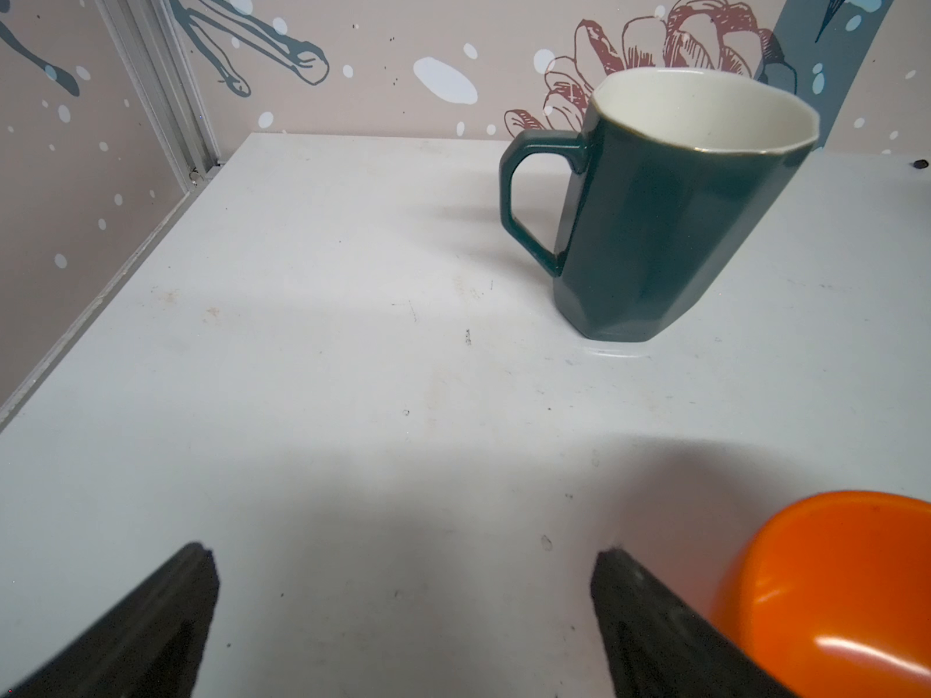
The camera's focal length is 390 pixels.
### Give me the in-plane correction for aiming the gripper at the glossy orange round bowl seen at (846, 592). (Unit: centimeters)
Approximately 13.6cm to the right and 3.1cm down.

